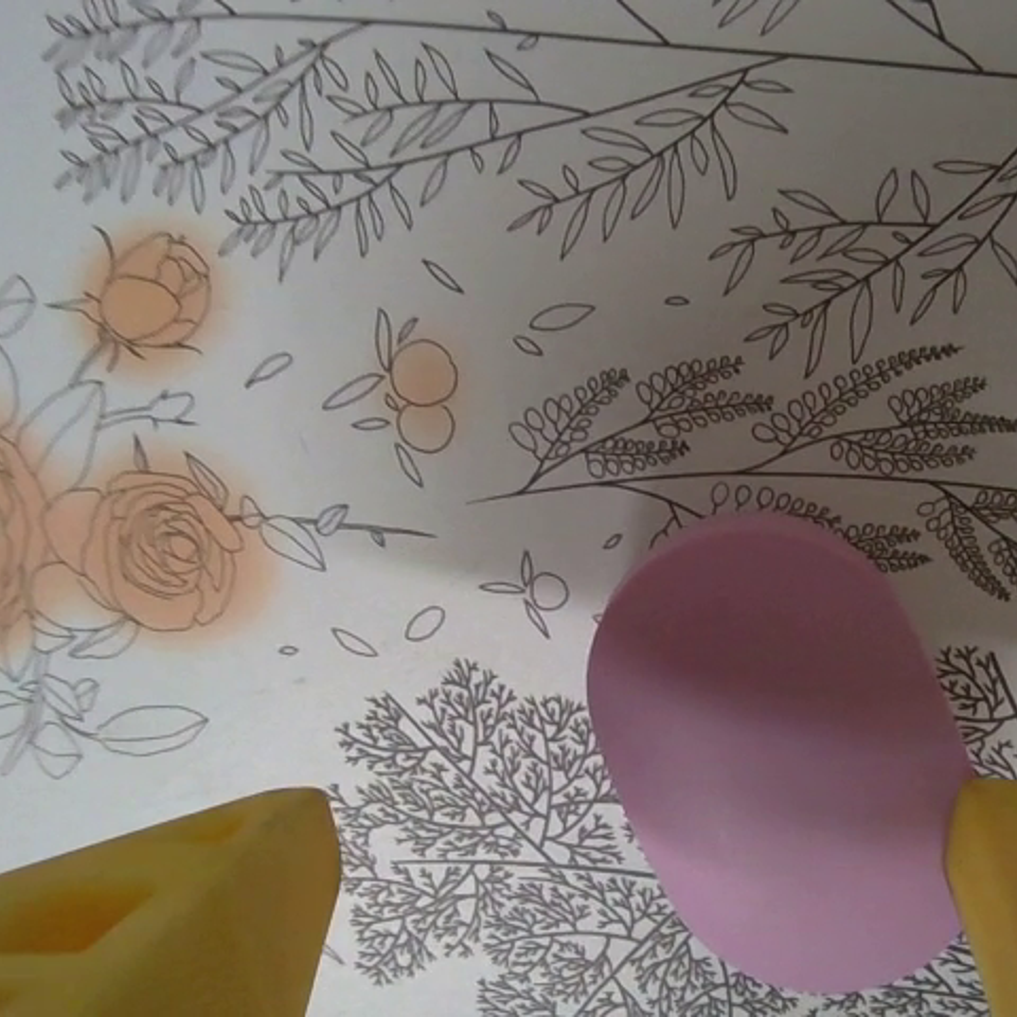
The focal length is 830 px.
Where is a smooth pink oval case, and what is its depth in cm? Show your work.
Pixel: (787, 742)
Edge pixels: (629, 823), (941, 691)
Apparent size = √((941 - 629)² + (823 - 691)²) = 339 px
Actual size ≈ 4.0 cm
Depth = focal length · actual size / apparent size = 830 · 4.0 / 339 = 9.8 cm
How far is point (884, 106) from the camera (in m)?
0.107
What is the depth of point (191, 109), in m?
0.120
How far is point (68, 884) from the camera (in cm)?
7.1
